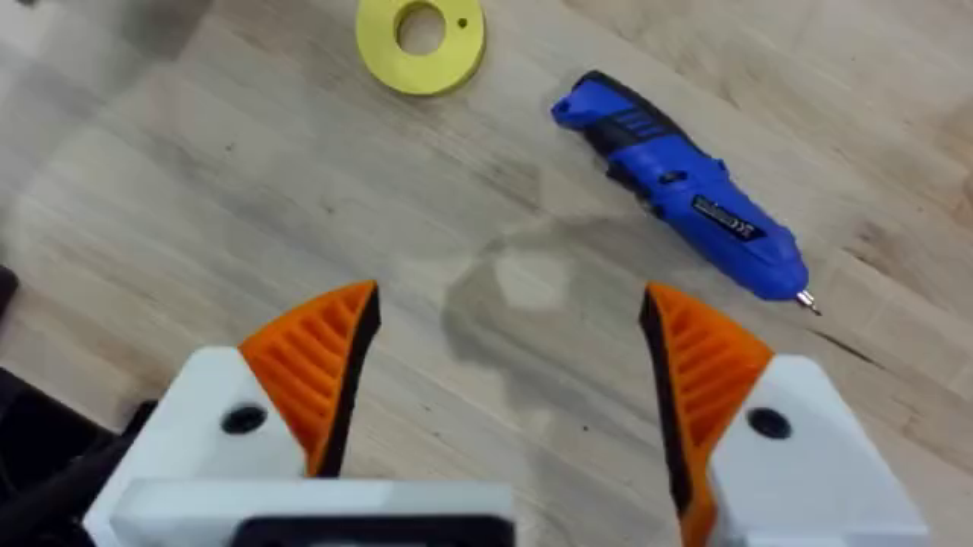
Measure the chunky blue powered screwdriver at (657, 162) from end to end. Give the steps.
Physical span ≈ 19.5 cm
Edge pixels: (572, 91), (806, 286)
Span in pixels = √((806 - 572)² + (286 - 91)²) = 305 px
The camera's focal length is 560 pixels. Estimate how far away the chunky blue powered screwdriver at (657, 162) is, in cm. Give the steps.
Depth = focal length · physical span / span in pixels = 560 · 19.5 / 305 = 35.8 cm
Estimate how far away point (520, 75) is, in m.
0.397
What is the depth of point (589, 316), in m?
0.409
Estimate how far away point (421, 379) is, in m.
0.419
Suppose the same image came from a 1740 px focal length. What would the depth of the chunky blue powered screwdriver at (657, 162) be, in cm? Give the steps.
Depth = focal length · physical span / span in pixels = 1740 · 19.5 / 305 = 111.2 cm
